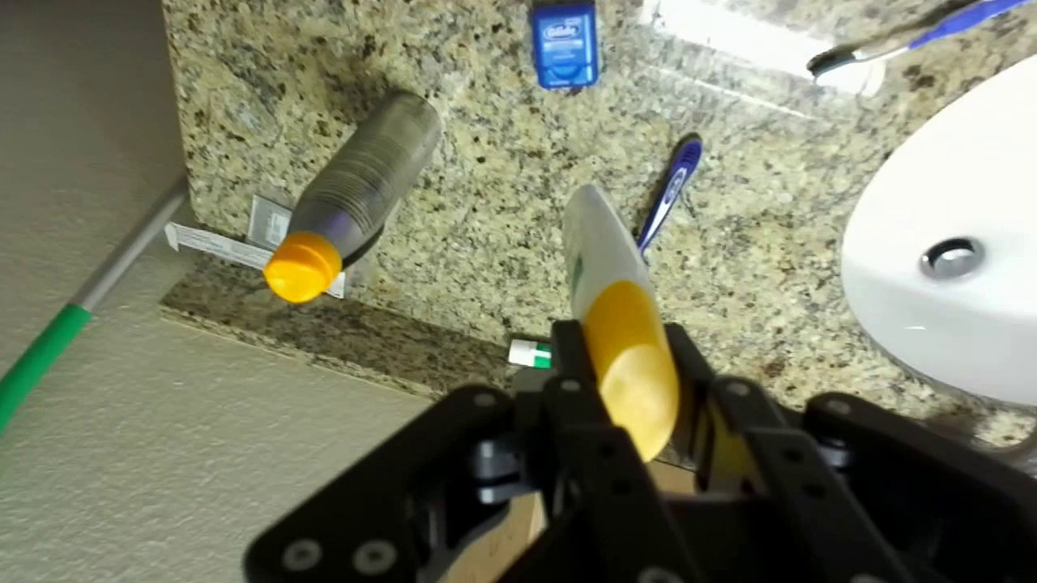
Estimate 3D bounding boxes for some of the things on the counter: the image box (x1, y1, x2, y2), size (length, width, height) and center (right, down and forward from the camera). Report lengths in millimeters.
- blue toothbrush: [637, 134, 702, 255], [92, 17, 21], [112, -73, 446] mm

